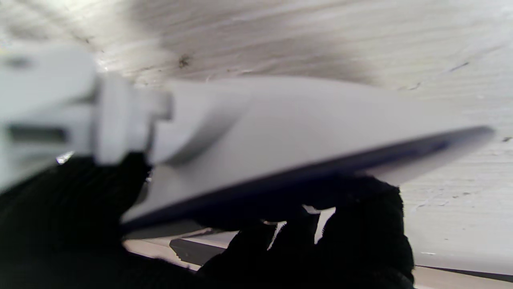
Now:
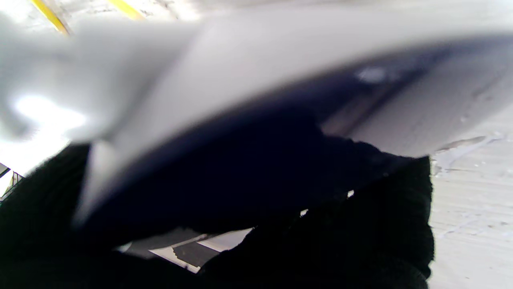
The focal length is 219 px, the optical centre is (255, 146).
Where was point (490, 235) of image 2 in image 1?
[456, 204]
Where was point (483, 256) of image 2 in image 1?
[454, 221]
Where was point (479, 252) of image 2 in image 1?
[451, 218]
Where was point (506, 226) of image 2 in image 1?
[469, 196]
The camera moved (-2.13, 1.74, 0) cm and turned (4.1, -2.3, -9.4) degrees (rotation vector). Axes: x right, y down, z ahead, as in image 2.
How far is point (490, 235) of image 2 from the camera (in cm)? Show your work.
Match in image 1: (456, 204)
Lens distortion: too large to triangulate
Depth ≈ 16.7 cm
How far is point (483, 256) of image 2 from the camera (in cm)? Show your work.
Match in image 1: (454, 221)
Lens distortion: too large to triangulate
Depth ≈ 19.0 cm
